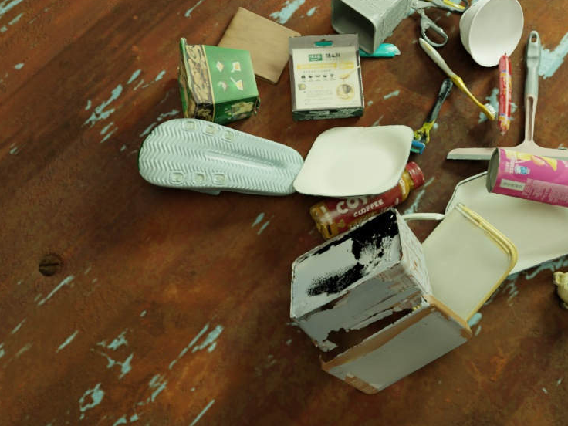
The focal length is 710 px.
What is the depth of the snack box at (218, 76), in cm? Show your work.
Edges: (219, 46), (219, 124)
Actual size across the view ≈ 11.9 cm
Apparent size = 124 - 46 = 78 px
Distance from the camera = focal length * actual size / apparent size = 710 * 11.9 / 78 = 108.3 cm
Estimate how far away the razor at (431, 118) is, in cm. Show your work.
Edges: (447, 78), (414, 153)
Actual size across the view ≈ 13.1 cm
Apparent size = sqrt((447 - 414)^2 + (153 - 78)^2) = 82 px
Distance from the camera = focal length * actual size / apparent size = 710 * 13.1 / 82 = 113.4 cm
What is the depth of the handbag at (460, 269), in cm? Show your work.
Edges: (402, 216), (495, 289)
Actual size across the view ≈ 17.1 cm
Apparent size = sqrt((495 - 402)^2 + (289 - 216)^2) = 118 px
Distance from the camera = focal length * actual size / apparent size = 710 * 17.1 / 118 = 102.9 cm
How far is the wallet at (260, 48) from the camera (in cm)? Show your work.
Edges: (224, 32), (287, 63)
Actual size across the view ≈ 11.5 cm
Apparent size = sqrt((287 - 224)^2 + (63 - 32)^2) = 70 px
Distance from the camera = focal length * actual size / apparent size = 710 * 11.5 / 70 = 116.6 cm
